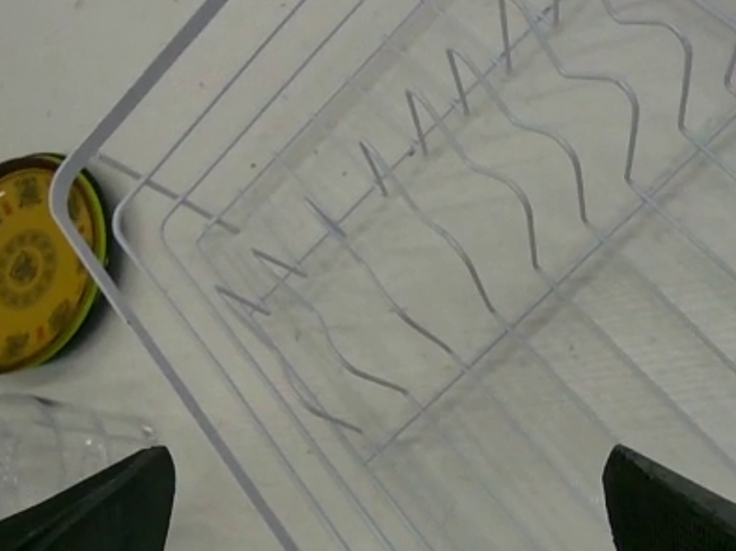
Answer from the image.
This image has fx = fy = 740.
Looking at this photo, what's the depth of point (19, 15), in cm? 58.5 cm
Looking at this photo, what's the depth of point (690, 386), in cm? 33.4 cm
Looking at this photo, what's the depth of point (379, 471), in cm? 38.5 cm
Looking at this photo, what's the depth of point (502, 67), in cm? 41.2 cm
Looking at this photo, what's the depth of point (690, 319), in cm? 34.0 cm
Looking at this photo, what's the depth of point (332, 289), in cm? 42.2 cm
